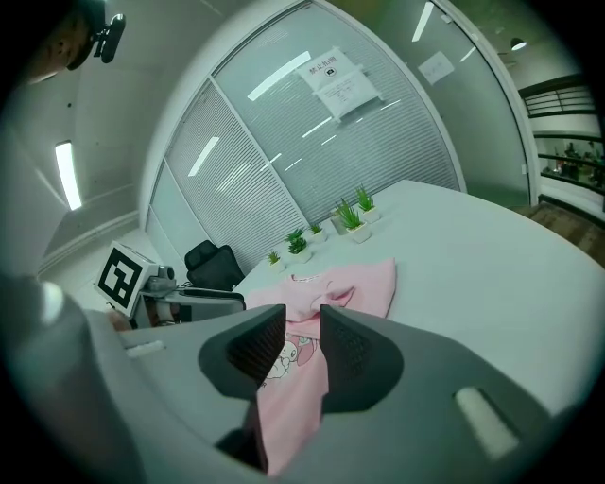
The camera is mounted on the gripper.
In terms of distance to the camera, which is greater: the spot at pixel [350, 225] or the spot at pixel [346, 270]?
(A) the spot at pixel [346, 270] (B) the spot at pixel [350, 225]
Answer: B
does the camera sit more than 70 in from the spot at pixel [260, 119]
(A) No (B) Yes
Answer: A
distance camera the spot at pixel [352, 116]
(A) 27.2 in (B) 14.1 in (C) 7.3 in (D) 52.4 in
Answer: A
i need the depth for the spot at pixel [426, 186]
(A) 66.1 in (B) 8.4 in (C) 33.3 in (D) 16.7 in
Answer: D
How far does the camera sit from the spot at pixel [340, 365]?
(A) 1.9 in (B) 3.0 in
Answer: B
